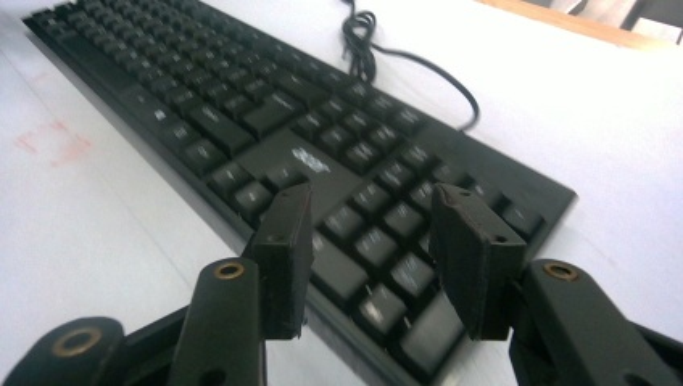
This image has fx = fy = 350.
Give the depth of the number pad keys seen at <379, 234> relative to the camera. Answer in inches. 6.0 inches
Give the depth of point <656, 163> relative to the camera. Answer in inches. 8.6 inches
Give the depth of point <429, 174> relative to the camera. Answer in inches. 7.0 inches
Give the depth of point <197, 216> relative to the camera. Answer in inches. 7.2 inches
